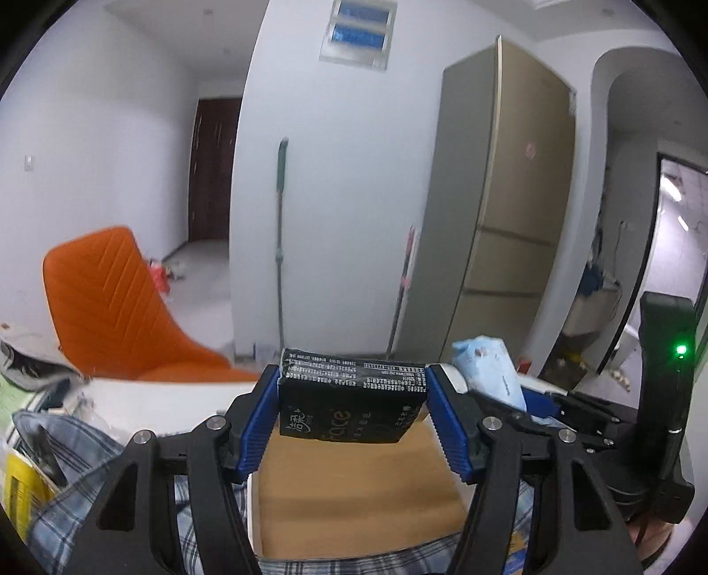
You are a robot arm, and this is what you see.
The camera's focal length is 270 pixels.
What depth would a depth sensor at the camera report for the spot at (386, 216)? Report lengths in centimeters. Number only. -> 129.9
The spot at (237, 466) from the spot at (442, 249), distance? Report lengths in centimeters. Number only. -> 120.0
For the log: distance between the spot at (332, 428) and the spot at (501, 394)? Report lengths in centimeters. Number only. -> 12.1
